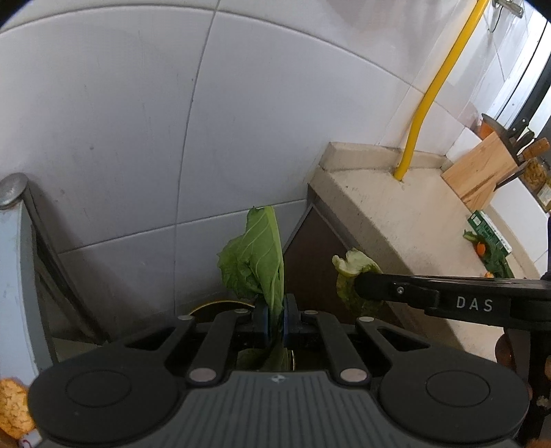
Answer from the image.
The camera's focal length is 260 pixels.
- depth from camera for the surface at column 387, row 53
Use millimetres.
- From where the picture was taken, the surface at column 387, row 53 is about 241 mm away.
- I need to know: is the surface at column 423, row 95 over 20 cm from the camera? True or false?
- true
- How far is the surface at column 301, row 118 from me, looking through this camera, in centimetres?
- The camera sees the surface at column 301, row 118 at a depth of 27.5 cm.
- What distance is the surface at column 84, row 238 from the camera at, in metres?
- Seen from the camera, the surface at column 84, row 238 lies at a depth of 0.229 m.
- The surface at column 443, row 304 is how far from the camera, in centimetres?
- Seen from the camera, the surface at column 443, row 304 lies at a depth of 10.7 cm.
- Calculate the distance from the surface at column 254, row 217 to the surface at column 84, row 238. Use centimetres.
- Taking depth into account, the surface at column 254, row 217 and the surface at column 84, row 238 are 20.7 cm apart.
